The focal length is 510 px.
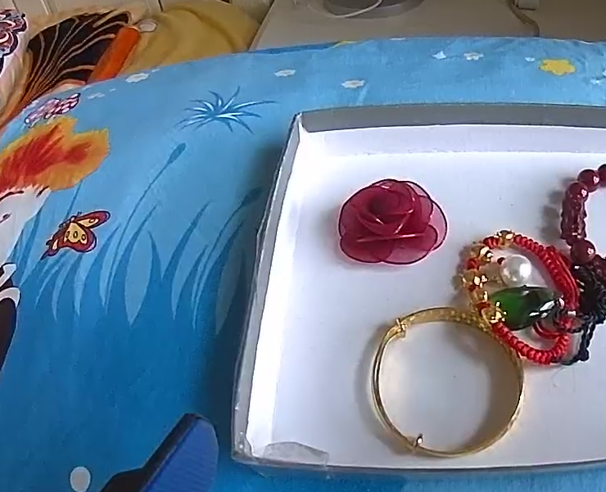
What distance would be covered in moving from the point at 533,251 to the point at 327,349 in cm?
9.8

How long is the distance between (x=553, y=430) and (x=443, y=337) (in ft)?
0.190

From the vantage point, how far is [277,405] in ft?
0.640

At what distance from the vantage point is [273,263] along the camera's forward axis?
212 mm

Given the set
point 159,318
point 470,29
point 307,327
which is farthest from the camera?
point 470,29

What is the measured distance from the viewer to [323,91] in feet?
0.966

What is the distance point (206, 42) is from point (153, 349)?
554 millimetres

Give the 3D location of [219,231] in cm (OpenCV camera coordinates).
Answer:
(-4.3, -0.8, 25.6)

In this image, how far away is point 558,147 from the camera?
9.23 inches

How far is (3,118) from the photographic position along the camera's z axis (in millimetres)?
594

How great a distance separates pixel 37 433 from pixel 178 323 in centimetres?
9.6

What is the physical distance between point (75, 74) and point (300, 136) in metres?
0.544

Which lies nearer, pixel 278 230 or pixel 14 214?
pixel 278 230

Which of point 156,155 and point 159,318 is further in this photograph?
point 156,155

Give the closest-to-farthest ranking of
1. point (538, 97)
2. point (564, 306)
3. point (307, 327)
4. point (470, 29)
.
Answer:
point (564, 306), point (307, 327), point (538, 97), point (470, 29)

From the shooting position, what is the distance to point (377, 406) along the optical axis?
0.598 ft

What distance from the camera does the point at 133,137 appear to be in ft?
1.017

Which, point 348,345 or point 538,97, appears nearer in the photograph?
point 348,345

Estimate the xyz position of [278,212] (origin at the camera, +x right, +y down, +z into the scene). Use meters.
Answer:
(-0.011, -0.015, 0.222)

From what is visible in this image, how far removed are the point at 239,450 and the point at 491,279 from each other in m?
0.122

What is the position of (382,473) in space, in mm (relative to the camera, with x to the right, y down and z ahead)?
(23, 72, 148)

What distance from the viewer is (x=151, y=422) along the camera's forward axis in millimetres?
206

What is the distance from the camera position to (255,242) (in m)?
0.246
